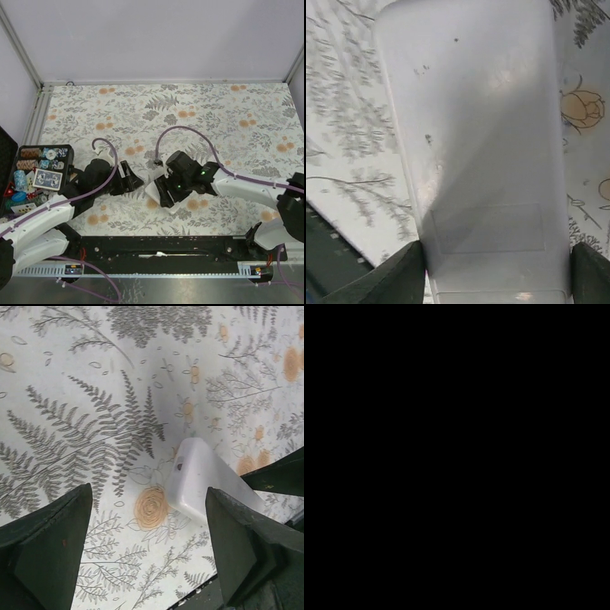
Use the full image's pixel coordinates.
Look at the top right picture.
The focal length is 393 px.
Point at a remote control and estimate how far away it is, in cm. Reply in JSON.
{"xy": [484, 153], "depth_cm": 12.4}
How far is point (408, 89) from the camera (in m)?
0.119
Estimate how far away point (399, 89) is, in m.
0.120
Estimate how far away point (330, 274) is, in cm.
25.6
